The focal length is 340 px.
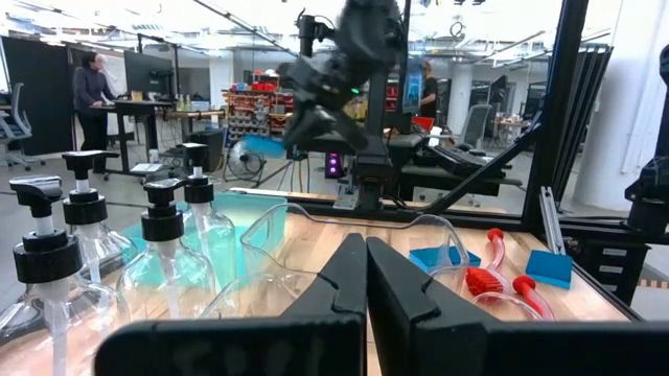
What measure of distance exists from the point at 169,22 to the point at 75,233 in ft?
16.940

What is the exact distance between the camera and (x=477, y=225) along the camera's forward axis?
81.3cm

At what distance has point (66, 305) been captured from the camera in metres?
0.235

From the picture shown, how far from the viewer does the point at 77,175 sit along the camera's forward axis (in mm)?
298

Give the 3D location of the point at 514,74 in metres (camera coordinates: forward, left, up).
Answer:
(4.275, -2.257, 1.475)

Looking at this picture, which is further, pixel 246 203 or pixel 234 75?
pixel 234 75

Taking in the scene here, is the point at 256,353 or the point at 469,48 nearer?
the point at 256,353

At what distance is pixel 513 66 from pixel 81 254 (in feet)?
16.244

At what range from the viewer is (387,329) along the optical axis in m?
0.078

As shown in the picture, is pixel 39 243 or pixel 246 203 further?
pixel 246 203

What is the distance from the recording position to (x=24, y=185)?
0.647ft

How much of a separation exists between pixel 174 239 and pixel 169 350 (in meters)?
0.277

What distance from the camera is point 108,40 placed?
4532 millimetres

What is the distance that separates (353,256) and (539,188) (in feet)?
2.559

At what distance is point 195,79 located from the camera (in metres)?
4.720

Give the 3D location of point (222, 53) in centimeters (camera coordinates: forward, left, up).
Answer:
(460.7, 157.7, 187.1)

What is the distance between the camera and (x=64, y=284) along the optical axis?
22.7 centimetres
